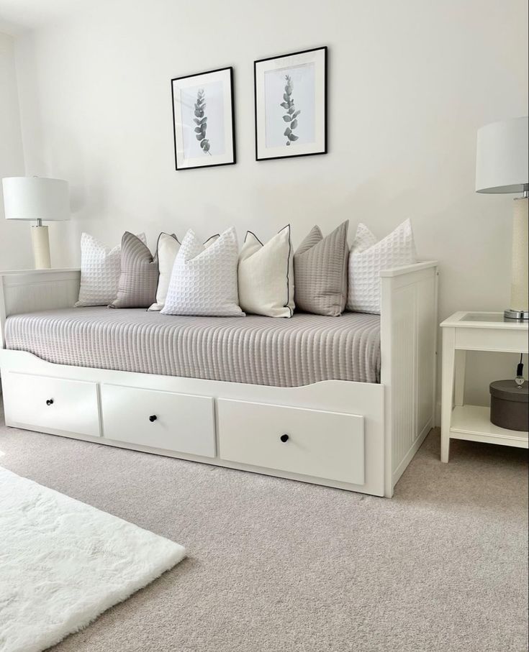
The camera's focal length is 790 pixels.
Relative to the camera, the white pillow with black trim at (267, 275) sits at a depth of 3.71 meters.
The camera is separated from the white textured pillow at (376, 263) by 3.60 meters.
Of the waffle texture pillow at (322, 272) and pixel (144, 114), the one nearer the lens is the waffle texture pillow at (322, 272).
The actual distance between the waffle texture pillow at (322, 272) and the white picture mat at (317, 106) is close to 0.92 meters.
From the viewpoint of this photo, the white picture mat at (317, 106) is 3.99 meters away.
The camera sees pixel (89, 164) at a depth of 4.81 meters.
